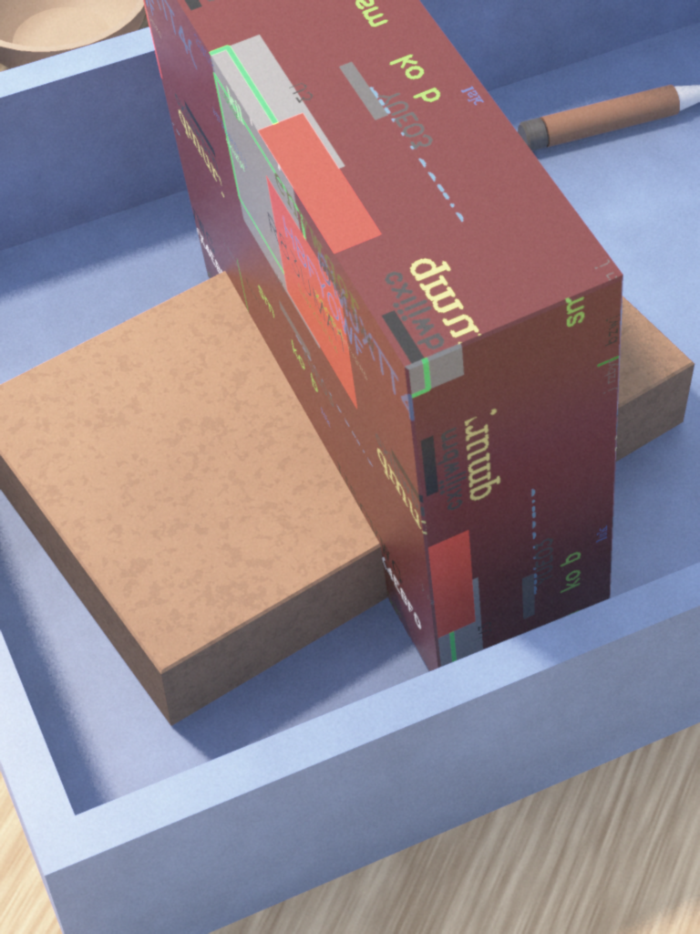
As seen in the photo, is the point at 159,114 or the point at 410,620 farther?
the point at 159,114

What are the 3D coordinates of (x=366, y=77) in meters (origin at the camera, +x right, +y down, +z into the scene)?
(0.005, -0.107, 0.515)

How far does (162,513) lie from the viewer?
59.6 centimetres

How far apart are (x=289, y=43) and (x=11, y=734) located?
20.7cm

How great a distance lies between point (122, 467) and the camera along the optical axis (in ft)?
1.993

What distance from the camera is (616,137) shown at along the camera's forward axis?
74.5 centimetres

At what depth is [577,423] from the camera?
50.7 cm

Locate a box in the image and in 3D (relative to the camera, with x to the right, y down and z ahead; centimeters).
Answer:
(411,298), at (1.5, -4.2, 46.8)

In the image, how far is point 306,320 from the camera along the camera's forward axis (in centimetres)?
55.2

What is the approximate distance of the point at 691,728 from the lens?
0.587m

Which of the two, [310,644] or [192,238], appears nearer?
[310,644]

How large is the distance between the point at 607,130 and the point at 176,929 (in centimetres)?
36.8

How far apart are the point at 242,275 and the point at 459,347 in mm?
184

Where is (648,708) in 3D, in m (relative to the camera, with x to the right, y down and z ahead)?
(0.090, 0.073, 0.563)

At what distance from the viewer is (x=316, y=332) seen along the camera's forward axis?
0.545 metres

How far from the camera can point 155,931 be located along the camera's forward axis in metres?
0.533

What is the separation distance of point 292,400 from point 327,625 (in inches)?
3.03
